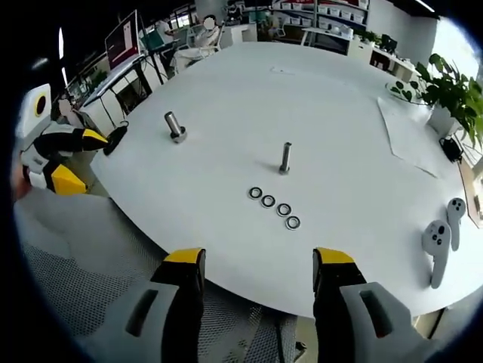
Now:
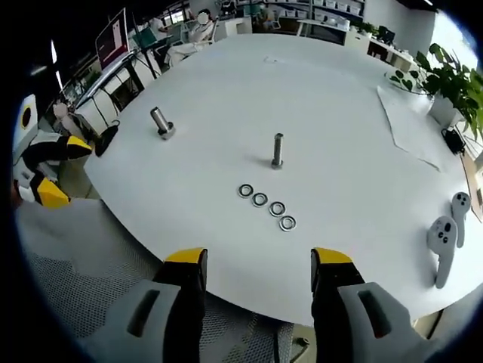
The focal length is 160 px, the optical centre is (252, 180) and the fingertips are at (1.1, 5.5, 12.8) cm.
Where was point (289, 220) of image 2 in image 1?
[295, 220]
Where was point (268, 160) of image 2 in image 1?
[276, 166]
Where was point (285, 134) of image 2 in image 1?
[293, 143]
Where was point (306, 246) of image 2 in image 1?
[308, 246]
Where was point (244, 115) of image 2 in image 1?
[253, 123]
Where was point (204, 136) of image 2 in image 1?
[215, 142]
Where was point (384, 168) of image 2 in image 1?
[382, 175]
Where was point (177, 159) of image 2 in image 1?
[189, 163]
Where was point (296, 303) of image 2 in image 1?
[298, 301]
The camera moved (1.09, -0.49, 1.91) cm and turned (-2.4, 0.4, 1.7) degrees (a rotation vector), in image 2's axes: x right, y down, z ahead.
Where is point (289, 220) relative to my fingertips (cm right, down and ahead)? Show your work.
Match in image 1: (295, 220)
Lens distortion: small
Corrected for the turn = (295, 220) rotated by (2.4, -0.4, -1.7) degrees = (294, 212)
Parallax in y = 212 - 220 = -8 px, too small to triangulate
Estimated depth ~ 18.5 cm
Right of the camera ~ 4.4 cm
Down from the camera ~ 4.8 cm
From the fingertips = (right, down, depth) - fingertips = (4.4, 4.8, 18.5) - (1.1, 5.5, 12.8) = (3.3, -0.7, 5.7) cm
Is that point where the fingertips would close? no
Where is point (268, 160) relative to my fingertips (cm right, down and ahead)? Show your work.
Match in image 1: (276, 166)
Lens distortion: small
Corrected for the turn = (276, 166) rotated by (2.4, -0.4, -1.7) degrees = (274, 159)
Parallax in x = 274 - 268 = 6 px, too small to triangulate
Estimated depth ~ 22.8 cm
Right of the camera = (x - centre x) * depth / focal length = (268 - 252) * 22.8 / 160 = 2.3 cm
Down from the camera = (y - centre y) * depth / focal length = (160 - 180) * 22.8 / 160 = -2.9 cm
From the fingertips = (right, down, depth) - fingertips = (2.3, -2.9, 22.8) - (1.1, 5.5, 12.8) = (1.2, -8.4, 10.0) cm
Is that point where the fingertips would close? no
